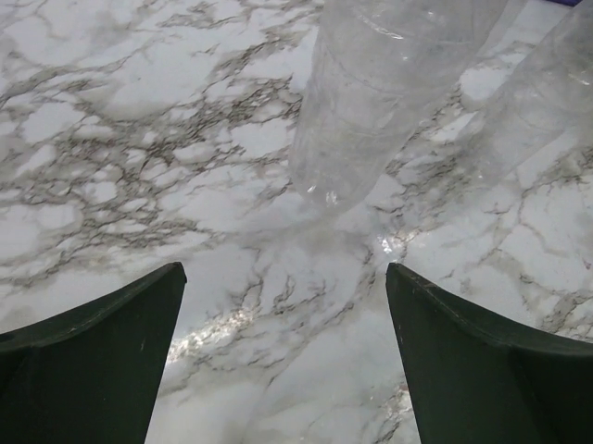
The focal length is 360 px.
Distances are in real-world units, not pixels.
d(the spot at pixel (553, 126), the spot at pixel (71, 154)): 429 millimetres.
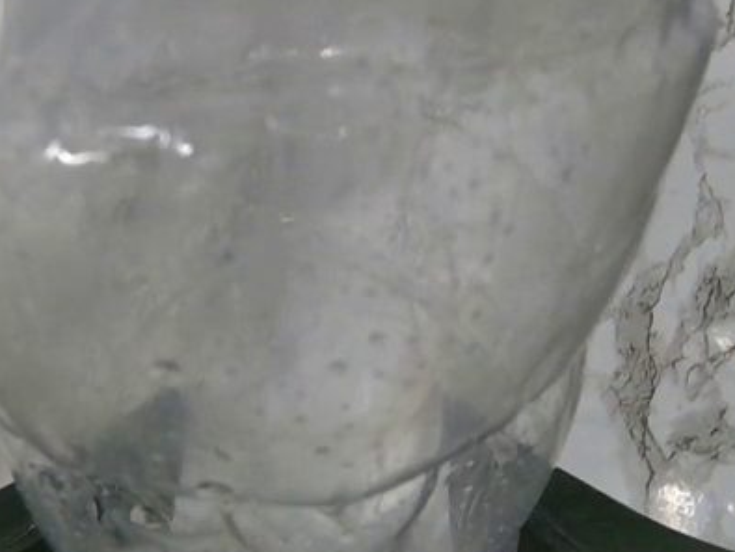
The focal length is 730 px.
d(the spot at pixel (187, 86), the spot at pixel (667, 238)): 229 millimetres.
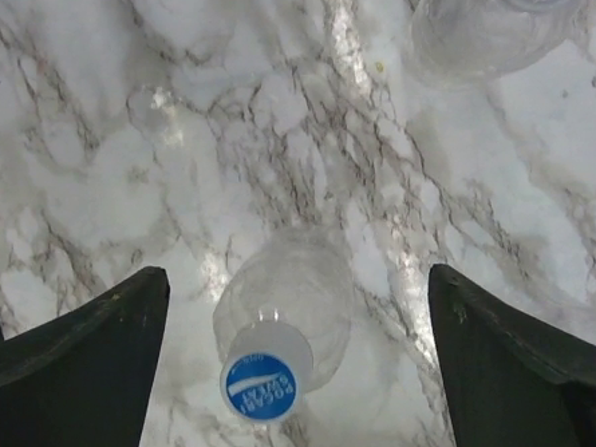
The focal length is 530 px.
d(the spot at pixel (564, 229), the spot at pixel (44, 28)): 404 millimetres.
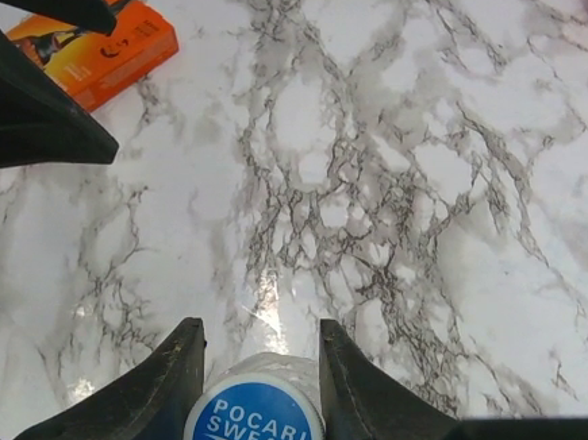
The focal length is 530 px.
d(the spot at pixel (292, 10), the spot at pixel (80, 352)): 359 millimetres.
